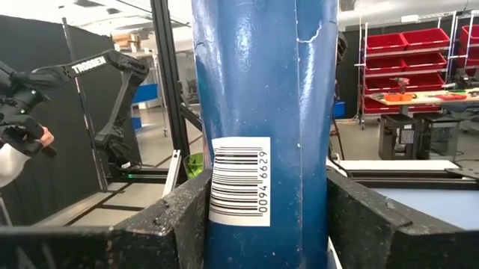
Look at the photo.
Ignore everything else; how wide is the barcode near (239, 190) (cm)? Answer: ~2.1 centimetres.
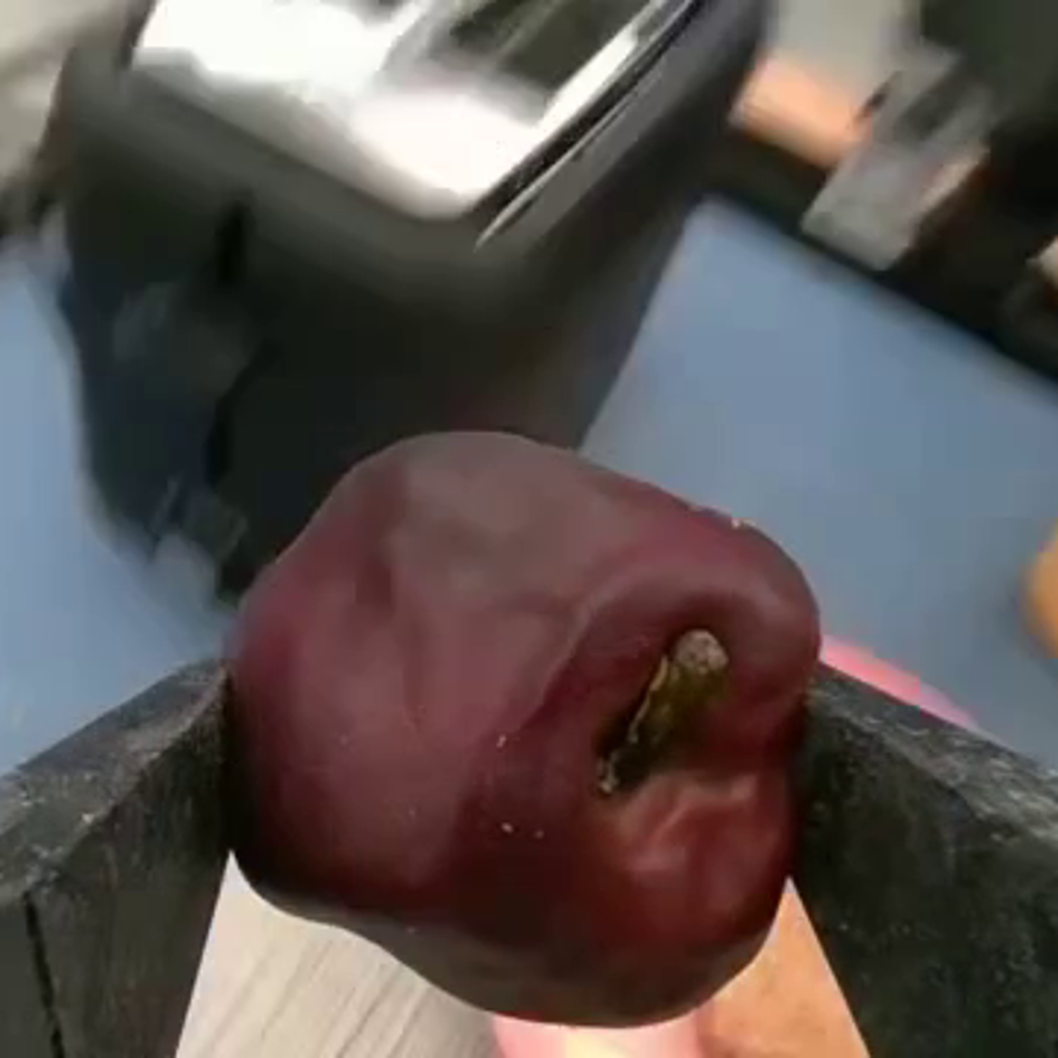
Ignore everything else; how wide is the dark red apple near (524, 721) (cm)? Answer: ~5.7 centimetres.
